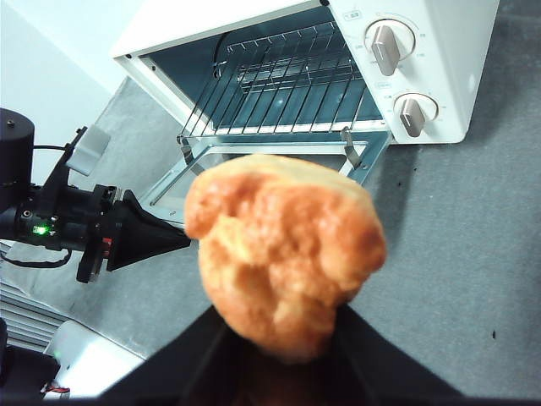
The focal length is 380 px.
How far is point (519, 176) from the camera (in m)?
0.333
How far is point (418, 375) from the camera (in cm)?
7.1
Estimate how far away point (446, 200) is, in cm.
35.7
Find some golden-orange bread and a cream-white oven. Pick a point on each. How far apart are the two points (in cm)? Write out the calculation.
Golden-orange bread: at (283, 255), depth ~ 8.2 cm
Cream-white oven: at (461, 76), depth ~ 31.2 cm
Difference across the image ~ 18.7 cm
Depth difference = 31.2 - 8.2 = 23.0 cm
Total distance = sqrt(difference across the image**2 + depth difference**2) = sqrt(18.7**2 + 23.0**2) = 29.6 cm
